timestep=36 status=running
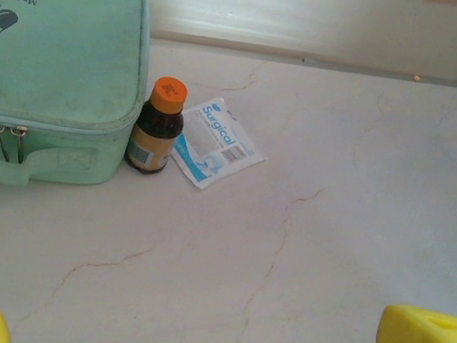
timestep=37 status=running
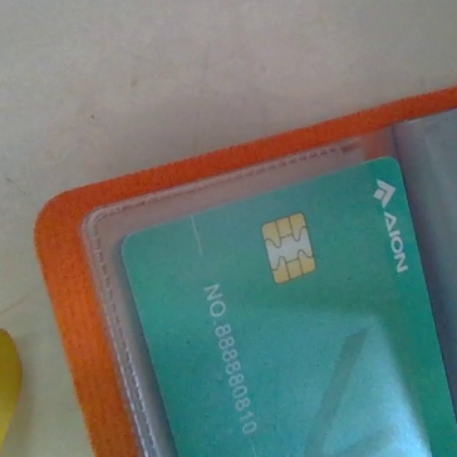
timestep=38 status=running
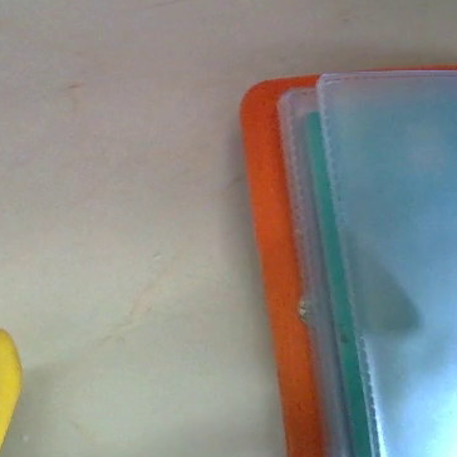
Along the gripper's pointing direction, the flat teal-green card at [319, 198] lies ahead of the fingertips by 24 mm.
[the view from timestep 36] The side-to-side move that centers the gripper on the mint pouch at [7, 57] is 144 mm to the left.
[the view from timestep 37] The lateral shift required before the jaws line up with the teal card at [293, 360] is 5 mm to the right.
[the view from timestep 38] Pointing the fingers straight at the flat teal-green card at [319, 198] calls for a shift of 12 mm to the right and 20 mm up.
